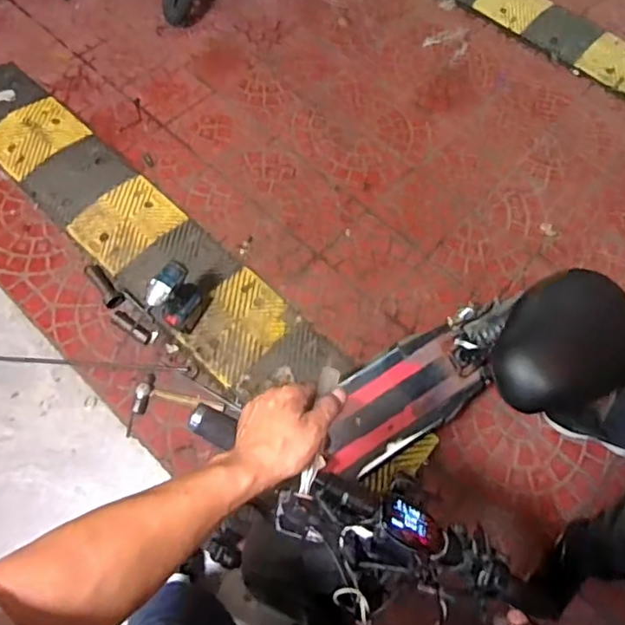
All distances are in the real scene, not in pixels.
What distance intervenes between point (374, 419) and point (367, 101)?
1.24 metres

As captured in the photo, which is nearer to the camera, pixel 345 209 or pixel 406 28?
pixel 345 209

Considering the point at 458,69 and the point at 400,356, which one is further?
the point at 458,69

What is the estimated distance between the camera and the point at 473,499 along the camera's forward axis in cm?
154.2

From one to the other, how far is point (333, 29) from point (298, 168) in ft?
2.38

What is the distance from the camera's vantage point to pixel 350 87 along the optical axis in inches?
81.26

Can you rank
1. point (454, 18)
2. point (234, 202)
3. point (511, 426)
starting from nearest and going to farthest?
point (511, 426), point (234, 202), point (454, 18)

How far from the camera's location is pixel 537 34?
7.268 feet

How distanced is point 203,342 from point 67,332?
1.254 feet

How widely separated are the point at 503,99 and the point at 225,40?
1.09 metres

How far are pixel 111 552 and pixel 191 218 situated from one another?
1.42m

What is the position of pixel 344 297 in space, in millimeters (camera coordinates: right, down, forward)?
(95, -54, 1728)

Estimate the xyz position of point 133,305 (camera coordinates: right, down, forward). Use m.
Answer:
(-0.517, -0.028, 1.640)

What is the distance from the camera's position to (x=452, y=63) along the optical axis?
7.067ft

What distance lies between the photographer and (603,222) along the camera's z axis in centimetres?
190.2

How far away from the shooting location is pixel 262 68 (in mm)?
2072

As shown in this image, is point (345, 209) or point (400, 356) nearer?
point (400, 356)

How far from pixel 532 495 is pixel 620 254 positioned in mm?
824

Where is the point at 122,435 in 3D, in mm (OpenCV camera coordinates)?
(-494, 309, 1510)

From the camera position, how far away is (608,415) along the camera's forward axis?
4.896 feet

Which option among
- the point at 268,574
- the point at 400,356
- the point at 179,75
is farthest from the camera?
the point at 179,75

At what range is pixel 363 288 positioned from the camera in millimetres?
1750

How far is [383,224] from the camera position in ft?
6.07
